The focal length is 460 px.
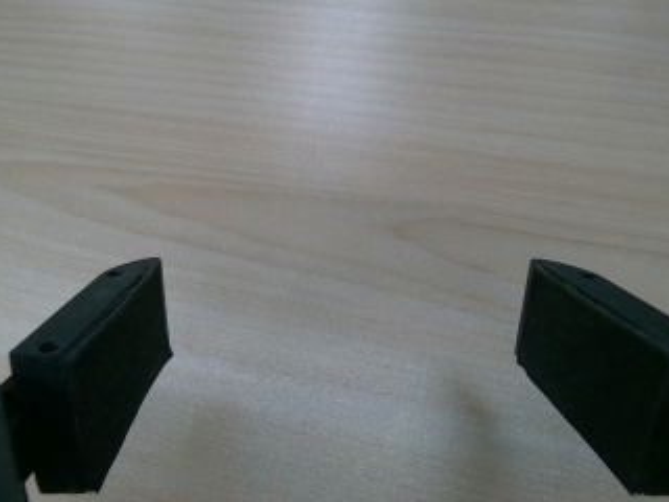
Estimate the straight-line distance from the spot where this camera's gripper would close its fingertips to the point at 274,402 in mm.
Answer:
35

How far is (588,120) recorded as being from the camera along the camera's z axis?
17.9cm

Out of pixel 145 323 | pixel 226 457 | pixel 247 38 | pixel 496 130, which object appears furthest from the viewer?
pixel 247 38

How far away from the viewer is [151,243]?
139 mm

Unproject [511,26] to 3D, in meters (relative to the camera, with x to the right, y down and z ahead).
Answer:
(0.081, -0.103, 0.214)

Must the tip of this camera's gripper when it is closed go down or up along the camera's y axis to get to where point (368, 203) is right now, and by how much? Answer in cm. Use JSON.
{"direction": "up", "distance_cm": 2.2}

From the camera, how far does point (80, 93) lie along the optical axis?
17.8cm

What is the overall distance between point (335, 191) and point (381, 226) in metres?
0.021

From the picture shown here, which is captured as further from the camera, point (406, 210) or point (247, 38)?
point (247, 38)

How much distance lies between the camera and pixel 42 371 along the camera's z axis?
5.8cm

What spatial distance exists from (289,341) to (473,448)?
5.2 centimetres

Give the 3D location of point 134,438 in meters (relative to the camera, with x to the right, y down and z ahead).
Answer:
(-0.049, 0.046, 0.107)

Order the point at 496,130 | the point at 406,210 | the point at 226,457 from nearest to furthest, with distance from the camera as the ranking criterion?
the point at 226,457
the point at 406,210
the point at 496,130

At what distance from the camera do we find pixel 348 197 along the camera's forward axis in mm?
153

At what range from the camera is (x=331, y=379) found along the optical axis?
0.119 meters

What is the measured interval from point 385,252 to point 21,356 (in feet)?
0.336

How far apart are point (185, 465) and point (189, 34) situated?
18.2cm

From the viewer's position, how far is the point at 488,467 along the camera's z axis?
0.357 ft

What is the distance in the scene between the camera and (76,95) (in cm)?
17.7

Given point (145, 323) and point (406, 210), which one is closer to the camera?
point (145, 323)

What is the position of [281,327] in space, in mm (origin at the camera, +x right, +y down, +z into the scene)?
(-15, 21, 126)

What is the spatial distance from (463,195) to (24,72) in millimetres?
188

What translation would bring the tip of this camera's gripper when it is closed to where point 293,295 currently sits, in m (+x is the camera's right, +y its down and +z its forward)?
(-0.012, 0.006, 0.019)

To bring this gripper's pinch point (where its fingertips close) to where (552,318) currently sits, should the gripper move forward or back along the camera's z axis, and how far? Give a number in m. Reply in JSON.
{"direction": "back", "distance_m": 0.025}

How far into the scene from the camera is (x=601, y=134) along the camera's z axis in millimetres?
175

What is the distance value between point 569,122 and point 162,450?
6.98 inches

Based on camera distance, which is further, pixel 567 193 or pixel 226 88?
pixel 226 88
